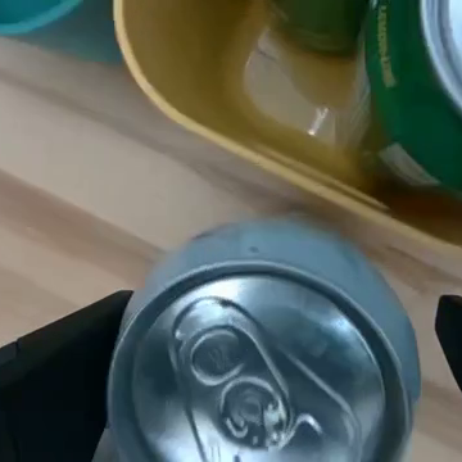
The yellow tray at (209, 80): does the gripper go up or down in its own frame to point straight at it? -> For pointing at the yellow tray at (209, 80), the required vertical shift in the tool frame is up.
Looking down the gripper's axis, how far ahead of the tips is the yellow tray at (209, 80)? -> The fingertips would come level with the yellow tray at (209, 80) after a forward move of 0.080 m.
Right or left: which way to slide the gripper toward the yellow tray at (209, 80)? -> Compared with the jaws, the yellow tray at (209, 80) is off to the left.
